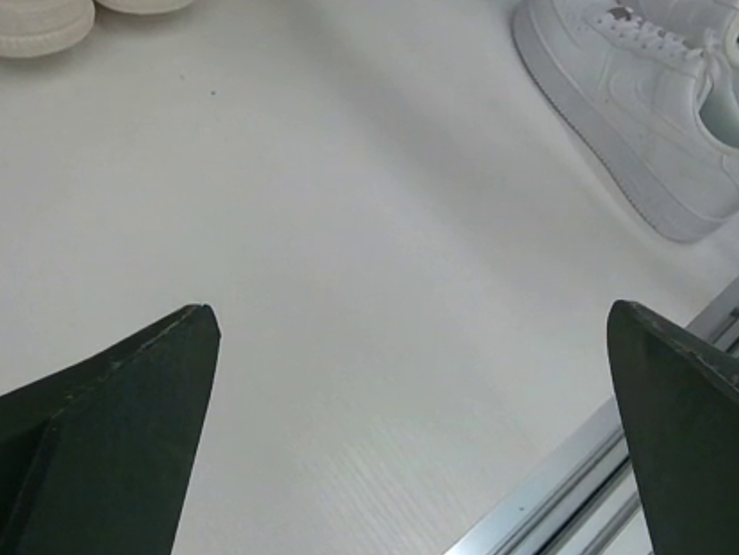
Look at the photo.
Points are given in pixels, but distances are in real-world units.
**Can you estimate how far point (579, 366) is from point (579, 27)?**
29.9 cm

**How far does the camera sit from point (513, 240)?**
51.3 cm from the camera.

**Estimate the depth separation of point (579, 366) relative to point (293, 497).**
Approximately 9.9 cm.

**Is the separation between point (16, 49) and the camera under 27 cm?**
No

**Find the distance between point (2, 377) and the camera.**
It's about 36.3 cm away.

